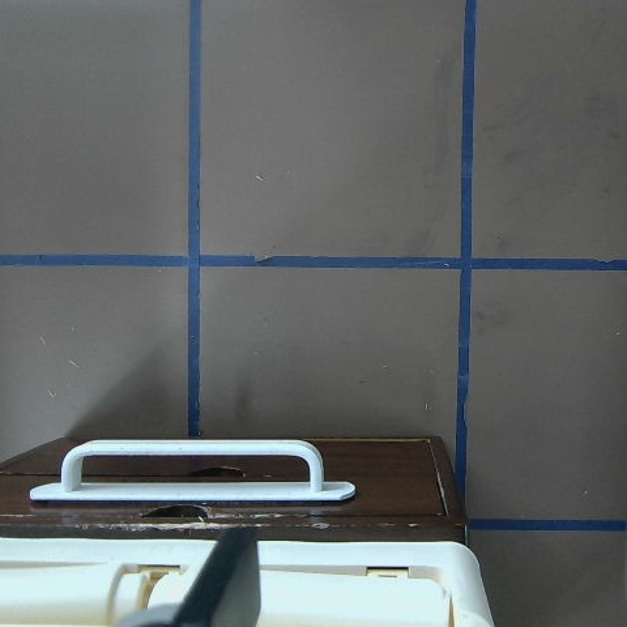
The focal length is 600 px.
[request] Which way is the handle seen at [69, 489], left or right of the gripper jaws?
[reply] left
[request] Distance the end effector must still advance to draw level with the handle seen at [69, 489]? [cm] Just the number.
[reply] 21.8
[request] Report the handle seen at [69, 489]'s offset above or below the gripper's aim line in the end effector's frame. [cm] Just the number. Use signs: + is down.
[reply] 7.4
